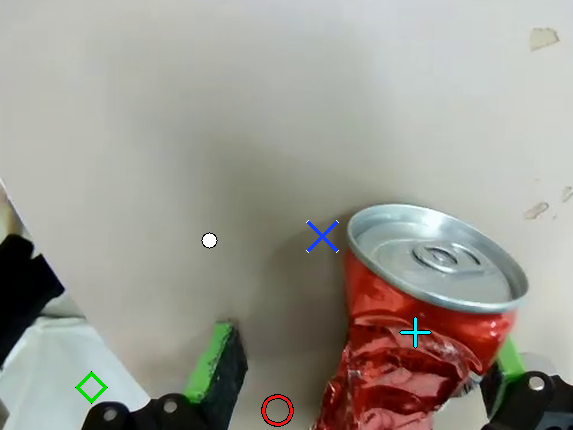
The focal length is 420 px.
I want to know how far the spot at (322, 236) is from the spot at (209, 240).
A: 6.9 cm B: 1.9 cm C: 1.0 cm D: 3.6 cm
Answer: D
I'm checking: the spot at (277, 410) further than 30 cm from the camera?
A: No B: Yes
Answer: A
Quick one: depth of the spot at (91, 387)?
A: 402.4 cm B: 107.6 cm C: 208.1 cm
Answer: B
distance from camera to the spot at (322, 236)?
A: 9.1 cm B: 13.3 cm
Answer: B
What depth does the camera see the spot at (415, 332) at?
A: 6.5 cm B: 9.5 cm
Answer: B
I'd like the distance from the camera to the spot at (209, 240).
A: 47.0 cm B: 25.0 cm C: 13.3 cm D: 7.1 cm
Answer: C
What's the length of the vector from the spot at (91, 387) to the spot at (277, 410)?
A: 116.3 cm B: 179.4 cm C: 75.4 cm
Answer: A
